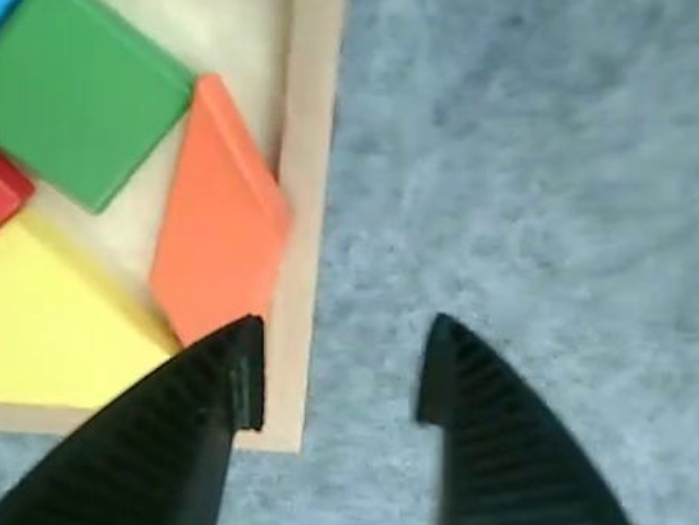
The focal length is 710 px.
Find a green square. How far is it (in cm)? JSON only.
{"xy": [73, 87], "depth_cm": 13.5}
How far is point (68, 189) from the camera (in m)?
0.143
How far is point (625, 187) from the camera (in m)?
0.152
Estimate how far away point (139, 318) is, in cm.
15.6
